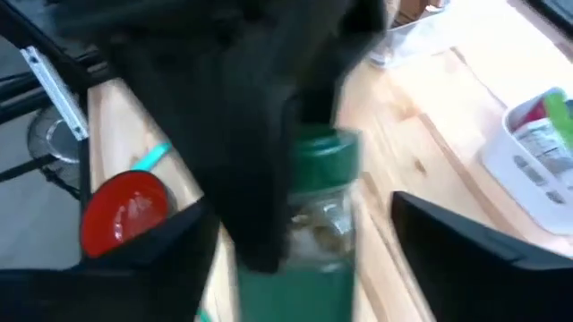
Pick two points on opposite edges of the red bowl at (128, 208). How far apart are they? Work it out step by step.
True size ≈ 11.0 cm
Edge pixels: (80, 230), (164, 185)
Size in pixels = √((164 − 80)² + (230 − 185)²) = 95 px
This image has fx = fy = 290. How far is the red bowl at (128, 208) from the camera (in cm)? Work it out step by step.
Depth = focal length × true size ÷ size in pixels = 290 × 11.0 ÷ 95 = 33.6 cm
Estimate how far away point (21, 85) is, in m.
0.55
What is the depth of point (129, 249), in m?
0.07
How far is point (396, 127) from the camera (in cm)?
39.6
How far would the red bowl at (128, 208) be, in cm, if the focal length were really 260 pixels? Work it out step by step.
Depth = focal length × true size ÷ size in pixels = 260 × 11.0 ÷ 95 = 30.1 cm
